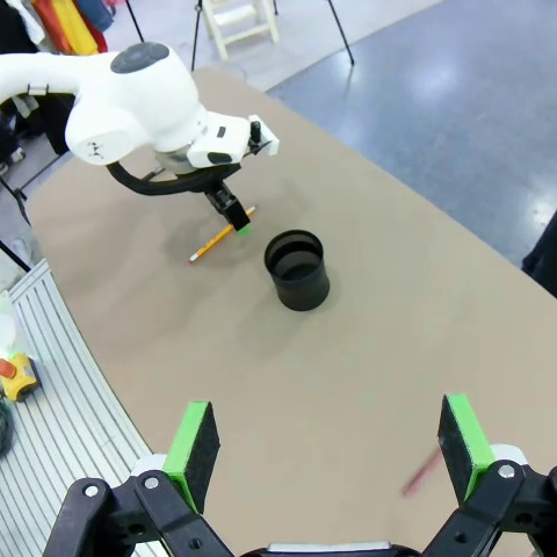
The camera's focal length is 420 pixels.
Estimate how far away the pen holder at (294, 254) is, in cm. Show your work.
Physical span ~ 11.8 cm
Edge pixels: (289, 231), (303, 310)
Span in the image = sqrt((303 - 289)**2 + (310 - 231)**2) = 80 px
Distance = focal length * physical span / span in the image = 420 * 11.8 / 80 = 62.0 cm
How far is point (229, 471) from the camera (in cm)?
53.9
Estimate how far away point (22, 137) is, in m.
2.525
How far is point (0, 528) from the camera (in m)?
0.616
